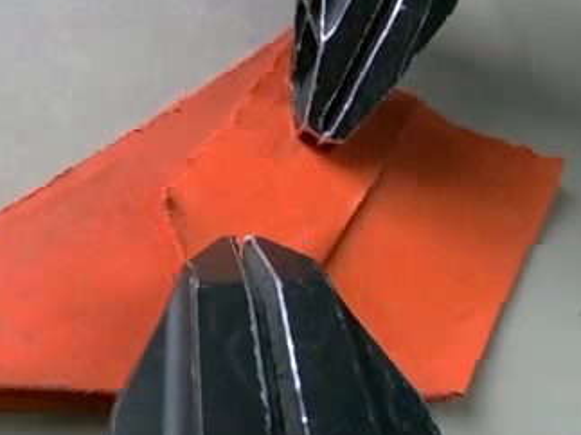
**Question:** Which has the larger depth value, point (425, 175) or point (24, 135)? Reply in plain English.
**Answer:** Of point (425, 175) and point (24, 135), the one sitting further away is point (425, 175).

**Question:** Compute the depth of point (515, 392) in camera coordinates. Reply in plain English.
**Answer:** The camera's distance to point (515, 392) comes out to 12.9 cm.

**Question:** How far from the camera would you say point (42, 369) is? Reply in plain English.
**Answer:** In this image, the depth of point (42, 369) is roughly 8.7 cm.

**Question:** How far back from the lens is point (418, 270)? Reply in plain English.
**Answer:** From the viewpoint of this photo, point (418, 270) is 13.2 cm away.

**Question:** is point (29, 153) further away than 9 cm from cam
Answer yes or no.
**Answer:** Yes

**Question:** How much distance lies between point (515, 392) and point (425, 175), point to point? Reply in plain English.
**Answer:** In the real scene, point (515, 392) and point (425, 175) are separated by 4.7 cm, point to point.

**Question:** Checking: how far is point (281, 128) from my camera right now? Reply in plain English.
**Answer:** In camera coordinates, point (281, 128) has a depth of 14.8 cm.

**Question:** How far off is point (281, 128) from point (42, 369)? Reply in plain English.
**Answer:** The estimated distance from point (281, 128) to point (42, 369) is 7.7 cm.

